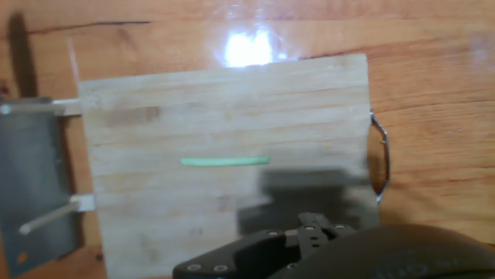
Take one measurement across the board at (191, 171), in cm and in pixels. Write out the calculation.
Real size ≈ 32.2 cm
Endpoints: (93, 181), (366, 154)
Apparent size = √((366 − 93)² + (181 − 154)²) = 274 px
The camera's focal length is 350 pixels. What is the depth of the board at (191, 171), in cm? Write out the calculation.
Depth = focal length × real size / apparent size = 350 × 32.2 / 274 = 41.1 cm
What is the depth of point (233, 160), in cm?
41.0
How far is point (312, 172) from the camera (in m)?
0.409
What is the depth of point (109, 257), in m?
0.430
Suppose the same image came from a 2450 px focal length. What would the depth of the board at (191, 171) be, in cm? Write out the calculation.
Depth = focal length × real size / apparent size = 2450 × 32.2 / 274 = 287.9 cm
